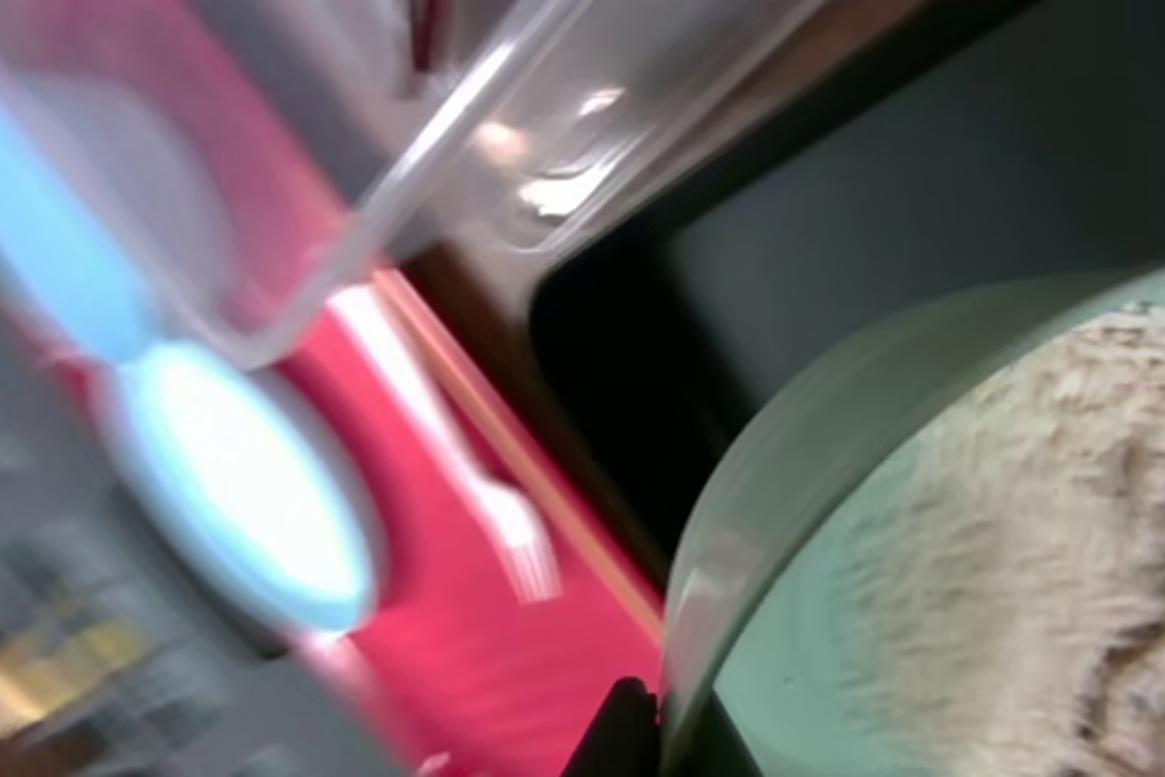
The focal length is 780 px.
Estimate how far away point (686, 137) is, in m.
0.20
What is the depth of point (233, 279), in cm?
32.8
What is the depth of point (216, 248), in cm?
31.5
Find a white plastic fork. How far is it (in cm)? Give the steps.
Location: (511, 519)
Opposite edges: (353, 287), (555, 596)
Apparent size = √((555 − 353)² + (596 − 287)²) = 369 px
True size ≈ 14.9 cm
Depth = focal length × true size ÷ apparent size = 780 × 14.9 ÷ 369 = 31.5 cm
